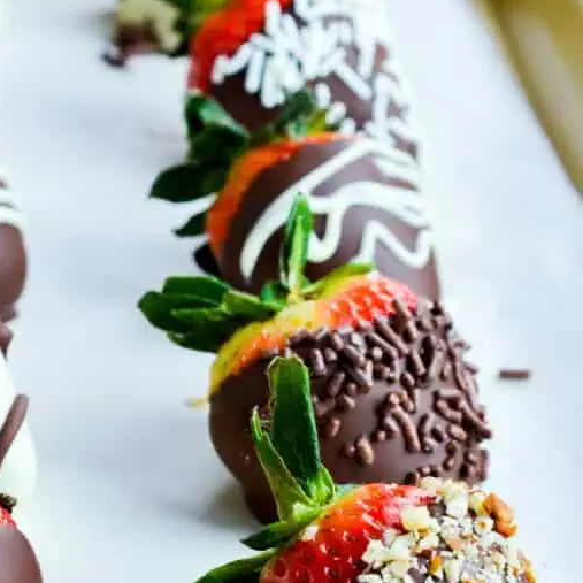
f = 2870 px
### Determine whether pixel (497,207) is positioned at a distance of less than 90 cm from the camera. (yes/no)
yes

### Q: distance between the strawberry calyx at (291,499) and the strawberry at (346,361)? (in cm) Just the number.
5.1

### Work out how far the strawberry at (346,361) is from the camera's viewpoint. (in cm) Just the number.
45.4

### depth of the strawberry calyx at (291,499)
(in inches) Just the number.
16.1

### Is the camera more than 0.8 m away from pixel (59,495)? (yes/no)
no

